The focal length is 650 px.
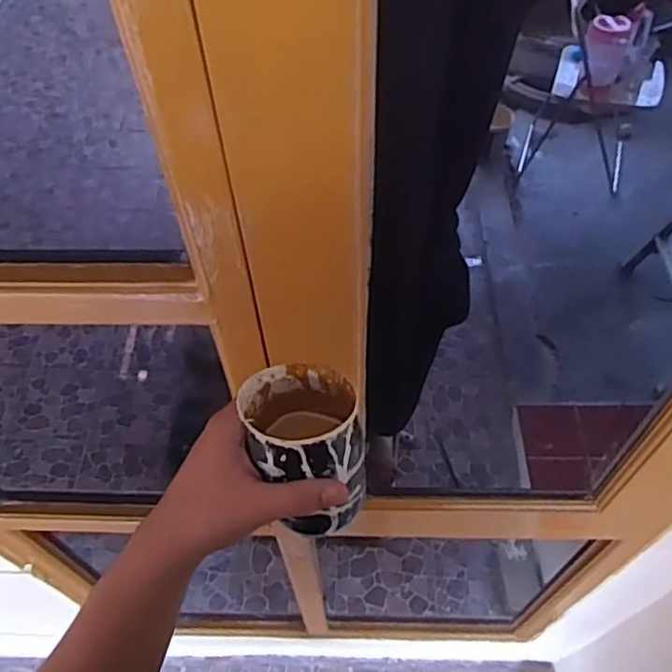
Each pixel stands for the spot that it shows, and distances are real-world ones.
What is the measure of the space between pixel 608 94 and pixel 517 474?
1.531 metres

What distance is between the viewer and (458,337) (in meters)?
2.508

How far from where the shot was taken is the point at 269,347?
1.707 ft

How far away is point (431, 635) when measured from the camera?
1.493 metres

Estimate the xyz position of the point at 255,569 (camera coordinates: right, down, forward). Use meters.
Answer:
(-0.235, 0.679, 1.882)

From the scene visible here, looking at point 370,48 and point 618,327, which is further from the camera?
point 618,327

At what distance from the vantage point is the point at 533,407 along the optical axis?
2141mm

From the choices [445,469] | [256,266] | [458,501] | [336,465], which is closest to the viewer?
[336,465]

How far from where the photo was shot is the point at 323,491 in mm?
355

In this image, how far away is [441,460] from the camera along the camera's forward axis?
6.925 ft

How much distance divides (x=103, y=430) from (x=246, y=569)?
0.752 meters

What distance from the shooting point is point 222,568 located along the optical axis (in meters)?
1.878

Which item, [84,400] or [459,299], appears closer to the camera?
[459,299]

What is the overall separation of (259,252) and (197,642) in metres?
1.603

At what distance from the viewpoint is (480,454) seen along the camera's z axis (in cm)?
210.1

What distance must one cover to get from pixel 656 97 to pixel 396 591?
2.074 metres

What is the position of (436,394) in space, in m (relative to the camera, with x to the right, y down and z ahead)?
(0.357, 0.208, 2.299)

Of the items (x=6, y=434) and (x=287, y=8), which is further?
(x=6, y=434)

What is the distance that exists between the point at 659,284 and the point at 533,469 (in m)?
0.869

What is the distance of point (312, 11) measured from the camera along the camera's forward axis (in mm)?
302

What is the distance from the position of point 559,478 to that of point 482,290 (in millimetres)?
875

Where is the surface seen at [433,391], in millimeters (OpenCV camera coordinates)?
(349, 199, 2314)

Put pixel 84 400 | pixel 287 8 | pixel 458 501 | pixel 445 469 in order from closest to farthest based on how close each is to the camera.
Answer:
pixel 287 8 → pixel 458 501 → pixel 445 469 → pixel 84 400
